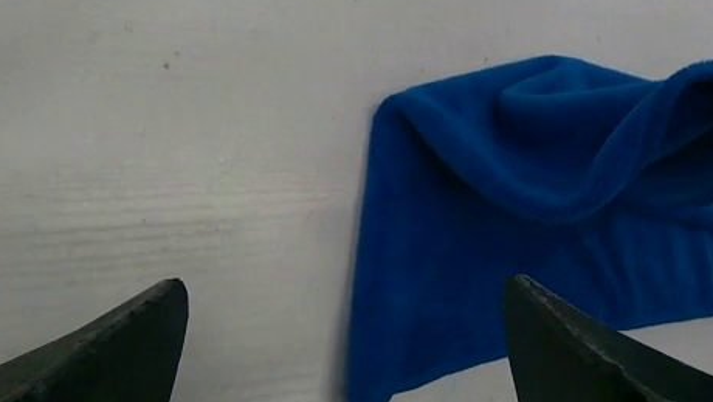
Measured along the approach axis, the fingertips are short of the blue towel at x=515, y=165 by 4.3 inches.
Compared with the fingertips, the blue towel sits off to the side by 2.8 inches right.
